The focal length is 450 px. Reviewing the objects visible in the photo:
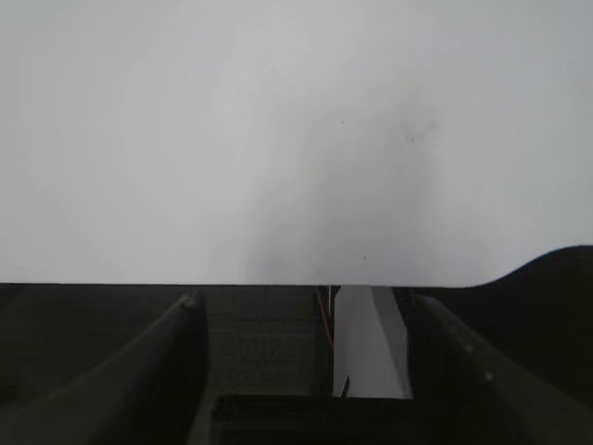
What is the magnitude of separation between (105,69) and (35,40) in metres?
0.039

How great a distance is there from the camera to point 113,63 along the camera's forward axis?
9.43 inches

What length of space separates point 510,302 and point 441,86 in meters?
0.121

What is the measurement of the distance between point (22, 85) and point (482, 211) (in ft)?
0.834

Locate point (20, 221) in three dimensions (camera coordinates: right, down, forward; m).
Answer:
(-0.153, 0.006, 0.253)

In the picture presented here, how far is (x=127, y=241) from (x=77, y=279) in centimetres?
3.5

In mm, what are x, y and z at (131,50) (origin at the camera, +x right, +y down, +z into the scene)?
(-88, -83, 238)

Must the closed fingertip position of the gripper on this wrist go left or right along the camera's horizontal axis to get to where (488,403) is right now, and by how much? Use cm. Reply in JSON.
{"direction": "right", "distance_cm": 2.9}

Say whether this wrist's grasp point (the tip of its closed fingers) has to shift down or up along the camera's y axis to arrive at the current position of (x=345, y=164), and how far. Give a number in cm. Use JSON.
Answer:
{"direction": "up", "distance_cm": 5.7}

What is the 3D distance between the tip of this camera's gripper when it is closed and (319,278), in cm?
13.0

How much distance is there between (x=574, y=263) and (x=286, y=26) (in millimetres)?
198

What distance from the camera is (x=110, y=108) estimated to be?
0.243m

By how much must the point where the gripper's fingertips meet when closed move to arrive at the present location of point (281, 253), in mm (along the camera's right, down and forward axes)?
(-12, -8, 128)

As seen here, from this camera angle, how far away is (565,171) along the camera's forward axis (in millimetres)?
244

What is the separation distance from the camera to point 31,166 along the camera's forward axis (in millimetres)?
249

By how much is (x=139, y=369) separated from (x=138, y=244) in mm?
179

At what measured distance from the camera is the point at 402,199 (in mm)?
246

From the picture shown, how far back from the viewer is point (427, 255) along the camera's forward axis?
9.71 inches

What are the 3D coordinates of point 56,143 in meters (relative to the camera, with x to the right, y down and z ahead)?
(-0.131, -0.036, 0.247)

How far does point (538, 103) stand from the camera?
241 millimetres

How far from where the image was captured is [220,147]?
0.806 feet

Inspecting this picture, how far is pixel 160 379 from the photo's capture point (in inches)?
3.48
